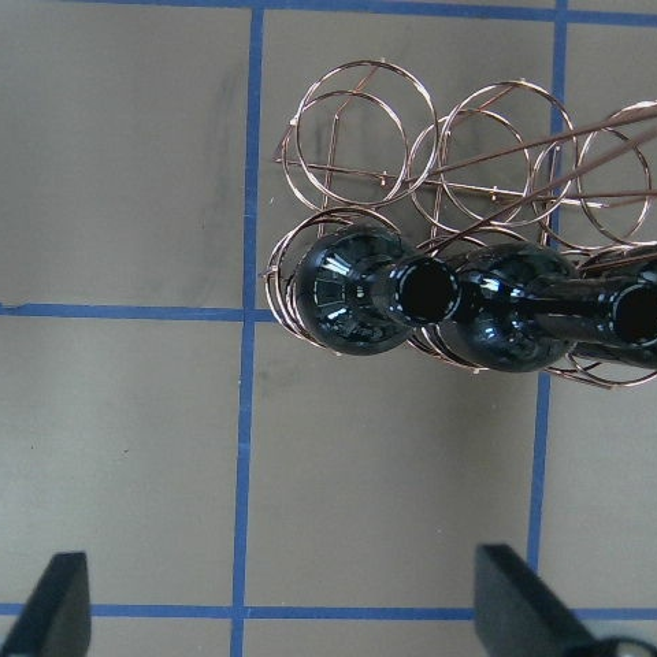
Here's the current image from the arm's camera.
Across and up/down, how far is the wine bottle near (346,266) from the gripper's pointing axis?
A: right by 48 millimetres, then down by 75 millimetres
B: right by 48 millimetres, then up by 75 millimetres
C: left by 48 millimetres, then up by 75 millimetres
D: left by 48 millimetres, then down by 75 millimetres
B
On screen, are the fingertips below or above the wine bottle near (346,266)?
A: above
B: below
B
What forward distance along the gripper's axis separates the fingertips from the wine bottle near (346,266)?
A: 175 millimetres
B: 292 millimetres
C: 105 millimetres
A
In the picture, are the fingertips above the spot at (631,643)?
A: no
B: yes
B
